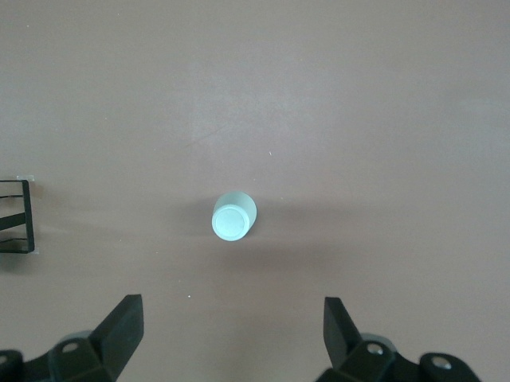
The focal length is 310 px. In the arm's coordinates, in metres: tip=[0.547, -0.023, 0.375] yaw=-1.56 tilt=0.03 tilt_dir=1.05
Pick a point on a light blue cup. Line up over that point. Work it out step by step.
Light blue cup: at (234, 215)
Spot straight below the gripper: (253, 206)
Offset right in the image ≈ -0.026 m
Offset up in the image ≈ -0.004 m
Image right, in the arm's axes = (cos(yaw), sin(yaw)) = (cos(-1.56), sin(-1.56)) = (0.011, -1.000)
Image up, in the arm's axes = (-sin(yaw), cos(yaw)) = (1.000, 0.011)
Move = offset right × image right + offset up × image up = -0.026 × (0.011, -1.000) + (-0.004) × (1.000, 0.011) = (-0.004, 0.026) m
Target = tip + move = (0.547, -0.023) + (-0.004, 0.026) = (0.543, 0.003) m
Distance to move = √((-0.004)² + 0.026²) = 0.026 m
Lined up before moving (within 0.02 m)? 0.026 ≥ 0.02, so no
